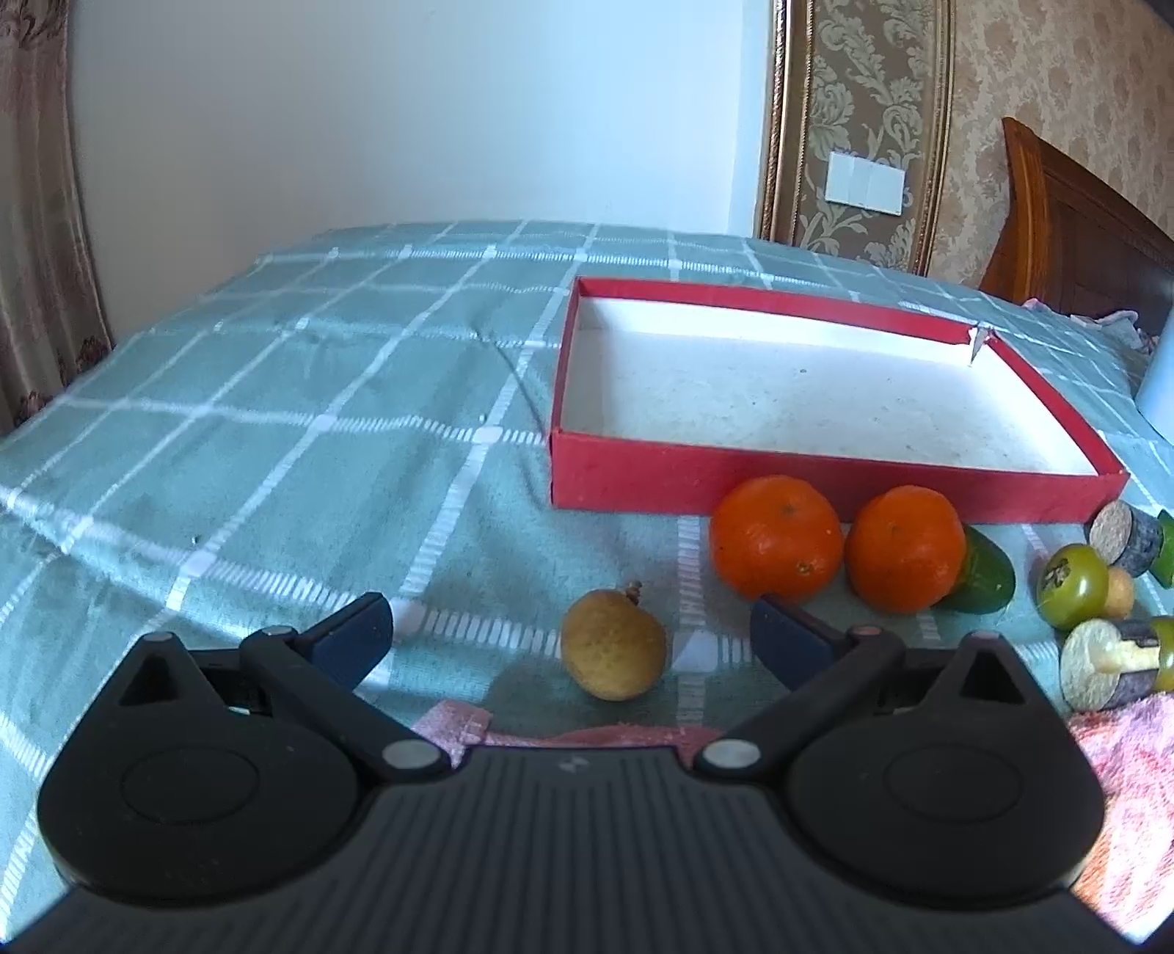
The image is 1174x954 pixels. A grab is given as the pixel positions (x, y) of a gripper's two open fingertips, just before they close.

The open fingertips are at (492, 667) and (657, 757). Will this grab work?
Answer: No

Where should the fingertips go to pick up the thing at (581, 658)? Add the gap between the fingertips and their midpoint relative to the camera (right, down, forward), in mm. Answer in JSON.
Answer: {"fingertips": [[521, 647], [702, 671]], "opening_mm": 51, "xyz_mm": [11, 54, 143]}

